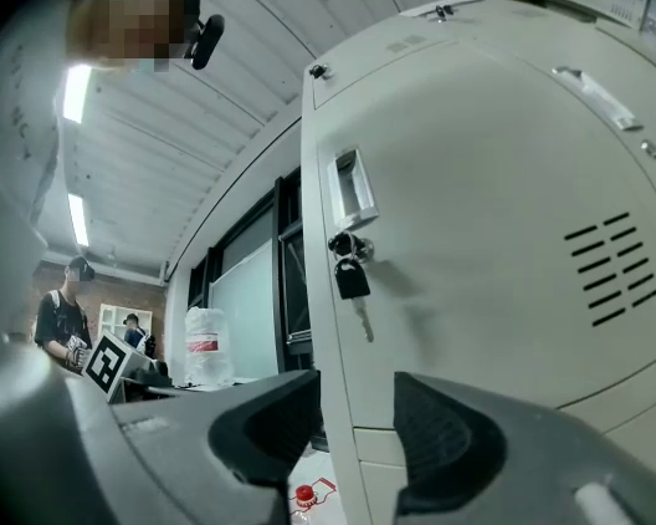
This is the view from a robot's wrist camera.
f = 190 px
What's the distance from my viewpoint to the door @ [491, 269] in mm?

91 millimeters.

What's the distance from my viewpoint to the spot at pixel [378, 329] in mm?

131 millimeters.

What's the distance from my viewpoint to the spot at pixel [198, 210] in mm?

2416 millimeters.

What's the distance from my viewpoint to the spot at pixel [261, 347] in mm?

1428 millimeters.

